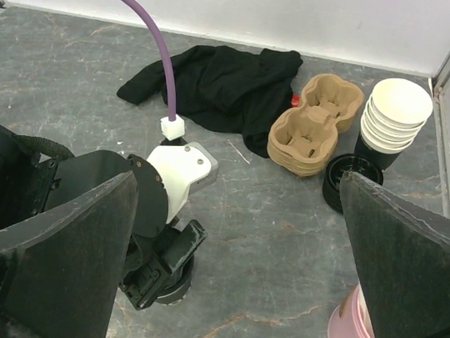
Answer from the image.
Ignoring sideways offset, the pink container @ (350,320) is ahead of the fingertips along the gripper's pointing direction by 1.5 cm.
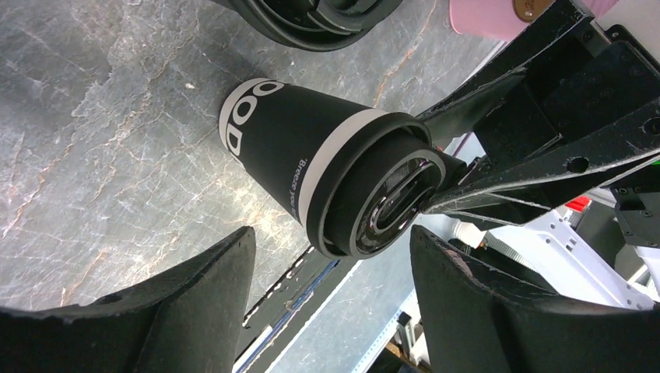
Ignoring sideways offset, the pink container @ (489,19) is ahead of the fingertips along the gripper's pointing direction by 28.1 cm.
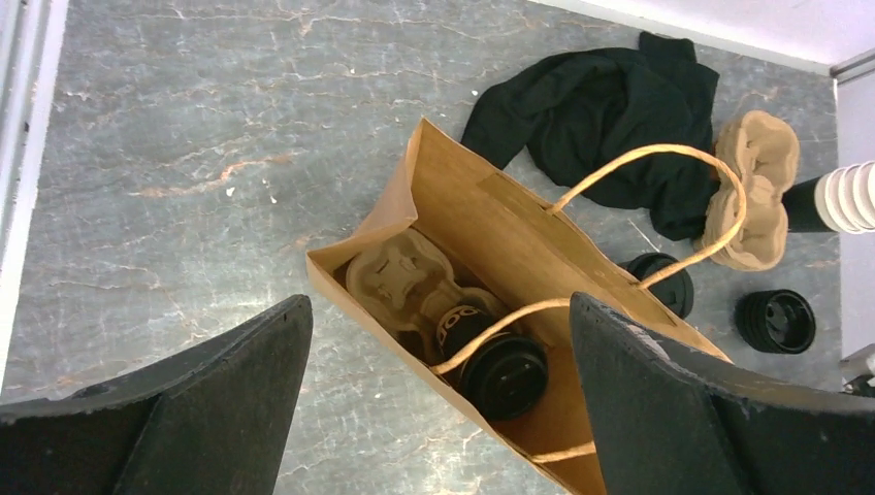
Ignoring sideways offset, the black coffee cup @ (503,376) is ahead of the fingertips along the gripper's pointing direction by 8.6 cm.
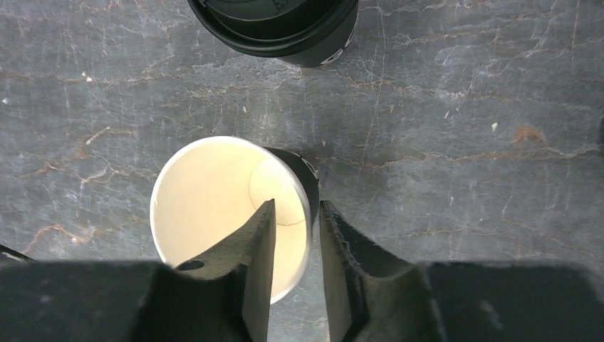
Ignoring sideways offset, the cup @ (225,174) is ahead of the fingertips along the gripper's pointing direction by 4.1 cm.
